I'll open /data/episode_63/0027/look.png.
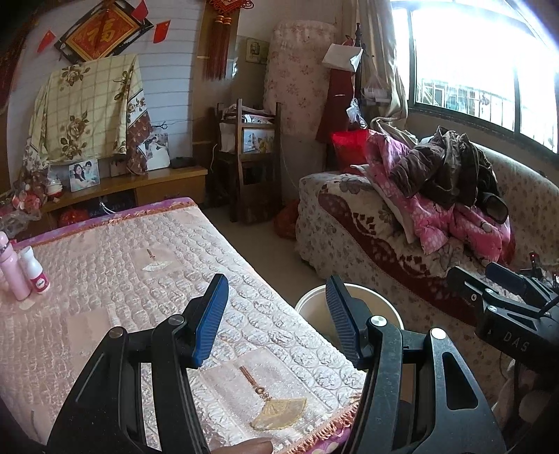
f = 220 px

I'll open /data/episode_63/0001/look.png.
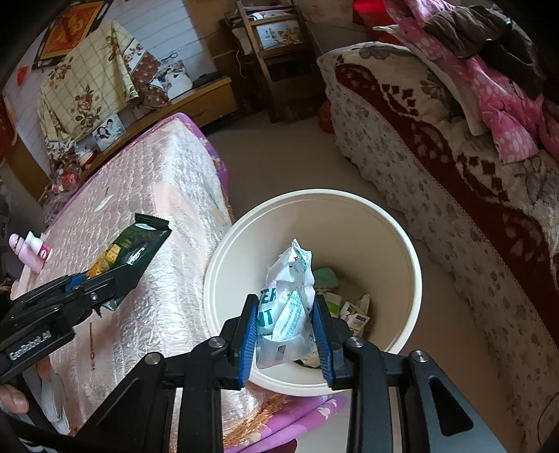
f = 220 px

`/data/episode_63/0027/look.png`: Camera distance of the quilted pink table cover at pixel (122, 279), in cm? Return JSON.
{"result_cm": 35.9}
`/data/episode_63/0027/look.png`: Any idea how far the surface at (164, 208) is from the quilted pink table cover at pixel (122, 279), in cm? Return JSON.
{"result_cm": 38.1}
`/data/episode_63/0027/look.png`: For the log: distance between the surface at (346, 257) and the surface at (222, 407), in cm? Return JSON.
{"result_cm": 78.1}
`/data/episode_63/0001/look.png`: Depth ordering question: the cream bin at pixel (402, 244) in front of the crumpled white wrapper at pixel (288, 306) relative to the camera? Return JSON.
{"result": false}
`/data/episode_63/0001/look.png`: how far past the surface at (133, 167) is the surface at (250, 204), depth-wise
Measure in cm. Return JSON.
{"result_cm": 48.6}
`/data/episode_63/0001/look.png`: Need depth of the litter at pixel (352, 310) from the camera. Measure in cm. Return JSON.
{"result_cm": 35.7}
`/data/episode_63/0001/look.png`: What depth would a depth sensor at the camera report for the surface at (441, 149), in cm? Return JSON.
{"result_cm": 29.3}
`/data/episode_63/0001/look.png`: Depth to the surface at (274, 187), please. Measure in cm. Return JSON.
{"result_cm": 89.4}
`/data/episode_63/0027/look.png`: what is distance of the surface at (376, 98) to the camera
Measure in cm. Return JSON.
{"result_cm": 122.3}
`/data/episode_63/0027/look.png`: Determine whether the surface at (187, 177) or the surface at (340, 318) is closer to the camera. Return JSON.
{"result": "surface at (340, 318)"}
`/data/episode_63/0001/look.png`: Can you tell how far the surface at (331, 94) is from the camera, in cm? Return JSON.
{"result_cm": 63.1}
